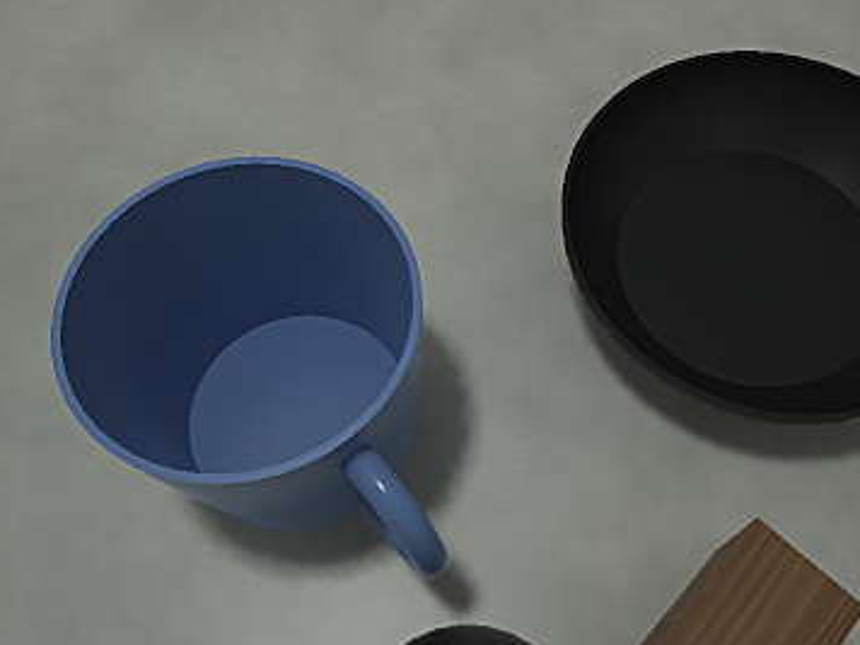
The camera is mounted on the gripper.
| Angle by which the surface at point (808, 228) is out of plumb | 90° |
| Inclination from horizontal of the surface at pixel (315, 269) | 85° |
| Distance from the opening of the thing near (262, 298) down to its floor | 0.086 meters |
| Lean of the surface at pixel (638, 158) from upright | 48° |
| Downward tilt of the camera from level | 64° |
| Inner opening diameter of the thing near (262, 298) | 0.094 meters |
